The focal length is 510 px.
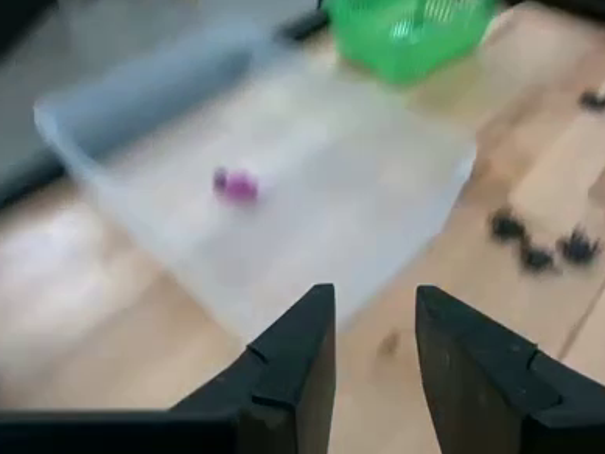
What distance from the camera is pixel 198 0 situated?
2.453m

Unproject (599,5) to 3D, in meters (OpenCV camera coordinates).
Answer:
(0.333, -0.248, 0.537)

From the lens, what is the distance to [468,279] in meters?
0.327

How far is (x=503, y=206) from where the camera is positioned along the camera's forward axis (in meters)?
0.369

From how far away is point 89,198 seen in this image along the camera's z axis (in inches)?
15.30

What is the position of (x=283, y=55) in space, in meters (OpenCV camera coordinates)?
(-0.015, -0.138, 0.405)

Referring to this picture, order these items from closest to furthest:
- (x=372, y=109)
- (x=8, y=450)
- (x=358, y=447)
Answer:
(x=8, y=450) → (x=358, y=447) → (x=372, y=109)

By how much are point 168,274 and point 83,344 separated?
2.57 inches

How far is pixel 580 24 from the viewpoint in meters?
0.542

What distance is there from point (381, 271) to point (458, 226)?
0.071 meters

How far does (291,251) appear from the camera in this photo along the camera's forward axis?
348 mm

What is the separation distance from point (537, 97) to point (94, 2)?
256.1 centimetres

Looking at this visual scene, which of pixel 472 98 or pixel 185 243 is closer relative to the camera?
pixel 185 243

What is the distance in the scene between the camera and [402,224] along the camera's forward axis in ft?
1.178

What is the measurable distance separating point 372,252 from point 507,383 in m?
0.281

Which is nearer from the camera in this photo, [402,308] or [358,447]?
[358,447]

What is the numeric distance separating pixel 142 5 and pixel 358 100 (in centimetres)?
234.1

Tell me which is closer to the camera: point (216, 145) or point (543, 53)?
point (216, 145)

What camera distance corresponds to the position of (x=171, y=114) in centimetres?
44.1

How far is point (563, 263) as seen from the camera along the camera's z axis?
332 mm

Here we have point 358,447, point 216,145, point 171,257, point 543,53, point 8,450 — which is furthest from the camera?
point 543,53

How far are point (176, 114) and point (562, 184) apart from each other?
0.326 m

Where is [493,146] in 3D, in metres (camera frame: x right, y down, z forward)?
(0.160, -0.067, 0.412)
